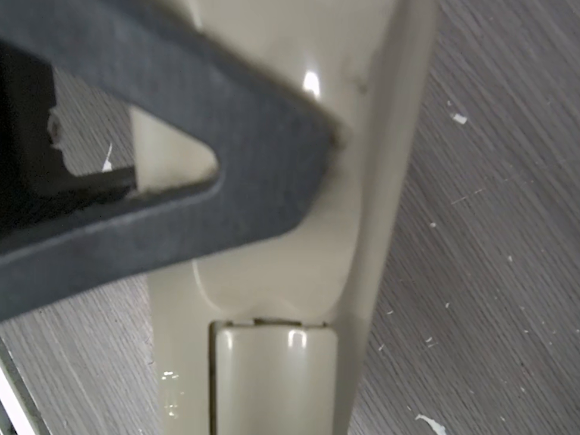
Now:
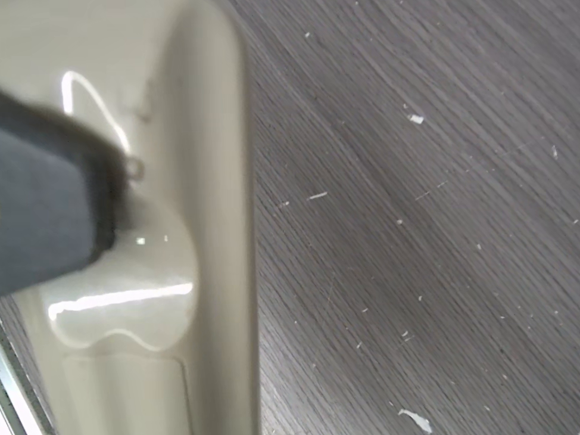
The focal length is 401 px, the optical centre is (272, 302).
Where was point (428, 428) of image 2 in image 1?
[443, 434]
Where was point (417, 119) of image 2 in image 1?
[461, 119]
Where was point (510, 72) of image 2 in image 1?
[558, 83]
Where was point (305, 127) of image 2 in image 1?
hidden
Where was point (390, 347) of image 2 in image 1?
[412, 351]
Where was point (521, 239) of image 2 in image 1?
[551, 255]
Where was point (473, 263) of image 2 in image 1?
[503, 275]
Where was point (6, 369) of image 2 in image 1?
out of view
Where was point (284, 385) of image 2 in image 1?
hidden
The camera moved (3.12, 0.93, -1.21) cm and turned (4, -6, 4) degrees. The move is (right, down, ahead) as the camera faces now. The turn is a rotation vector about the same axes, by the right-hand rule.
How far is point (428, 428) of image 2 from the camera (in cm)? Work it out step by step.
Same point in image 1: (443, 434)
Lens distortion: small, but non-square pixels can throw off triangulation
Depth by eye ≈ 18.5 cm
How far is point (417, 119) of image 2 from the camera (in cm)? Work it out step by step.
Same point in image 1: (461, 119)
Lens distortion: small, but non-square pixels can throw off triangulation
Depth by eye ≈ 19.4 cm
